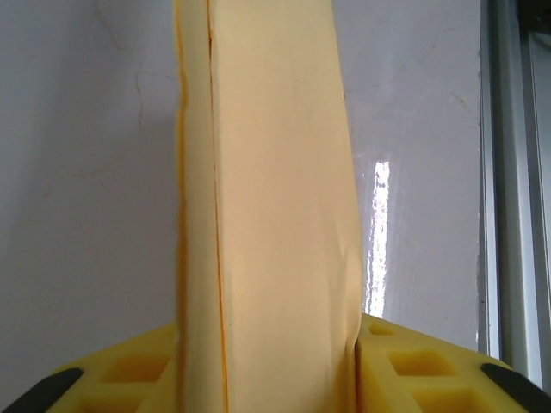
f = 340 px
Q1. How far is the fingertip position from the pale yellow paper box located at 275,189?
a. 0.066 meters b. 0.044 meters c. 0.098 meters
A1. b

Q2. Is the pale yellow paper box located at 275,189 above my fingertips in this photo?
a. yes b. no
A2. a

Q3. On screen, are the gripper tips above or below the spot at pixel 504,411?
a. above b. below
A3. a

